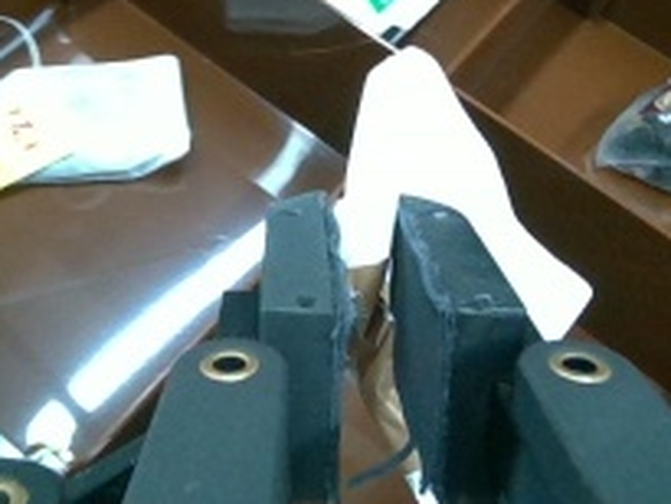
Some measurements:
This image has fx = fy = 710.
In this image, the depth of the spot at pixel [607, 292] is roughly 19cm.
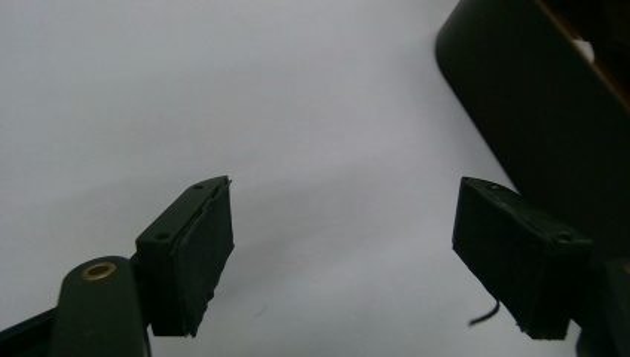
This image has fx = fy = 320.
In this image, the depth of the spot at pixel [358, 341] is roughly 13cm.
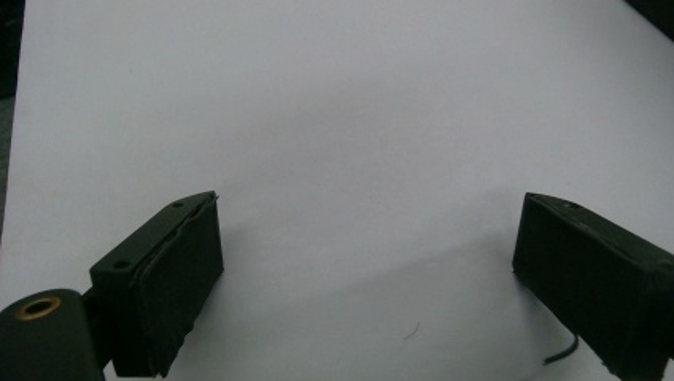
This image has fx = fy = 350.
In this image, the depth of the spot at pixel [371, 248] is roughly 10cm.
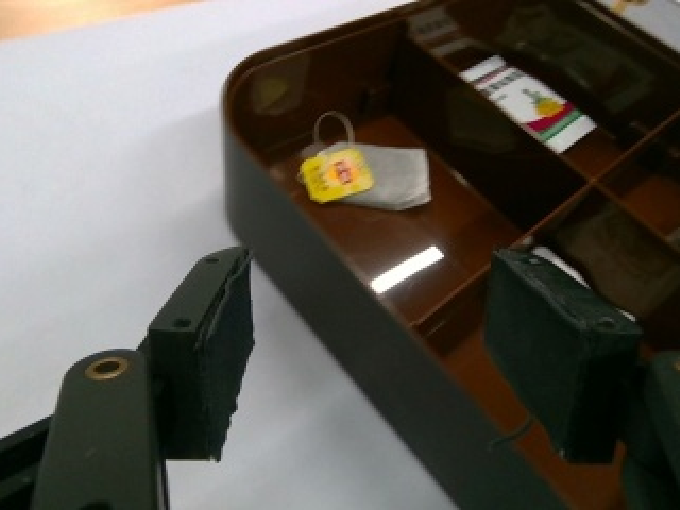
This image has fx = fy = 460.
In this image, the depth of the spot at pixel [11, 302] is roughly 18cm.
